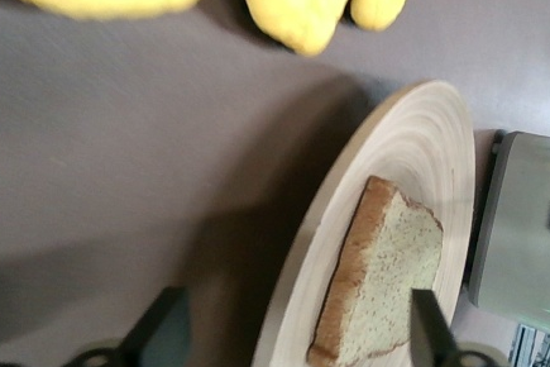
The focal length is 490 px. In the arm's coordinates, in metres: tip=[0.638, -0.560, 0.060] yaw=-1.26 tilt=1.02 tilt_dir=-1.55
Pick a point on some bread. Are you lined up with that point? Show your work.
Bread: at (382, 275)
Where the gripper would land if lowered straight down: (285, 320)
Offset right in the image ≈ 0.073 m
Offset up in the image ≈ -0.024 m (as if seen from straight overhead; perspective puts the point's pixel above the landing spot)
Image right, in the arm's axes = (cos(yaw), sin(yaw)) = (cos(-1.26), sin(-1.26)) = (0.306, -0.952)
Image up, in the arm's axes = (-sin(yaw), cos(yaw)) = (0.952, 0.306)
Move = offset right · image right + offset up · image up = 0.073 · (0.306, -0.952) + (-0.024) · (0.952, 0.306) = (-0.001, -0.077) m
Target = tip + move = (0.638, -0.560) + (-0.001, -0.077) = (0.637, -0.637) m
Length of the move = √((-0.001)² + (-0.077)²) = 0.077 m
Lined up (within 0.02 m)? 0.077 ≥ 0.02, so no
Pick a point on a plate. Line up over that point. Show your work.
Plate: at (427, 137)
Where the gripper would land if lowered straight down: (285, 320)
Offset right in the image ≈ 0.162 m
Offset up in the image ≈ 0.015 m
Image right, in the arm's axes = (cos(yaw), sin(yaw)) = (cos(-1.26), sin(-1.26)) = (0.306, -0.952)
Image up, in the arm's axes = (-sin(yaw), cos(yaw)) = (0.952, 0.306)
Move = offset right · image right + offset up · image up = 0.162 · (0.306, -0.952) + 0.015 · (0.952, 0.306) = (0.064, -0.150) m
Target = tip + move = (0.638, -0.560) + (0.064, -0.150) = (0.702, -0.710) m
Length of the move = √(0.064² + (-0.150)²) = 0.163 m
Lined up to begin with (within 0.02 m)? 0.163 ≥ 0.02, so no
